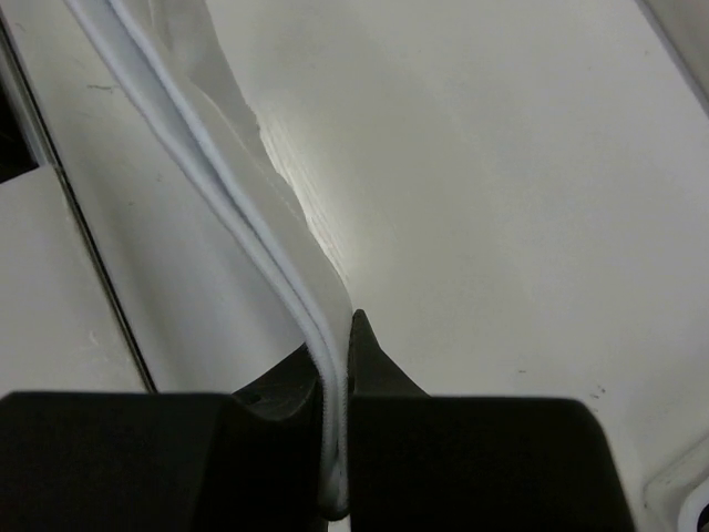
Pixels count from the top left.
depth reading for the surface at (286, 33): 50.1 cm
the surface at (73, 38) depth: 48.4 cm
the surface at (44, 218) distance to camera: 44.7 cm
